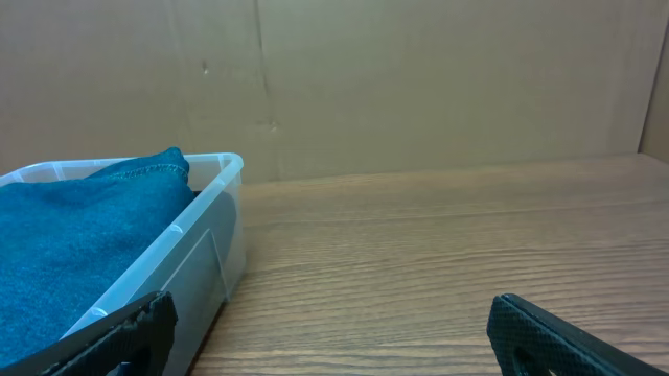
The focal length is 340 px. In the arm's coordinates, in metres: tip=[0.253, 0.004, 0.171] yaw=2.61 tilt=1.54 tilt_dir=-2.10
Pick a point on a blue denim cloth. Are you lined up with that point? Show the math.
Blue denim cloth: pixel (79, 225)
Spot straight below the gripper: below the picture
Gap right in the picture ≈ -0.199 m
Gap up in the picture ≈ 0.144 m
Picture right, in the arm's axes = (cos(yaw), sin(yaw)) = (cos(2.61), sin(2.61)) = (-0.862, 0.507)
Picture up, in the arm's axes = (-sin(yaw), cos(yaw)) = (-0.507, -0.862)
Move = gap right · picture right + gap up · picture up = -0.199 · (-0.862, 0.507) + 0.144 · (-0.507, -0.862) = (0.099, -0.225) m
Goal = tip + move = (0.253, 0.004) + (0.099, -0.225) = (0.352, -0.221) m
Distance to move = √(0.099² + (-0.225)²) = 0.246 m
Lined up (within 0.02 m)? 0.246 ≥ 0.02, so no
